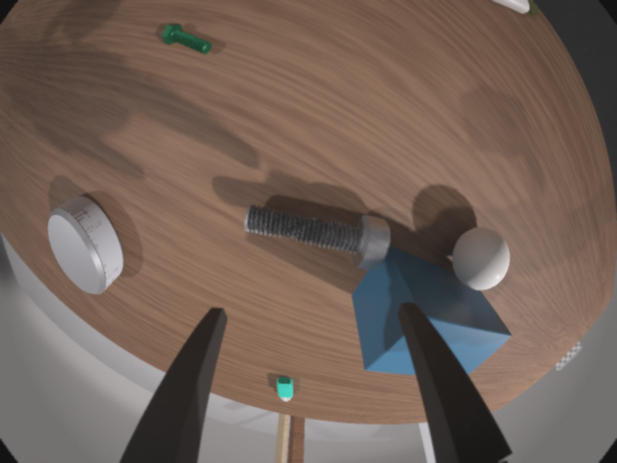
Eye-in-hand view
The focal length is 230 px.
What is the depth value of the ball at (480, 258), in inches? 4.4 in
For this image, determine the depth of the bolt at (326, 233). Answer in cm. 12.0 cm
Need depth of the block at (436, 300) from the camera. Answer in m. 0.105 m
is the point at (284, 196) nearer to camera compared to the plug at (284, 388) yes
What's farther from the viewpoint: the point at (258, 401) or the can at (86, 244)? the point at (258, 401)
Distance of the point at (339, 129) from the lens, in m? 0.115 m
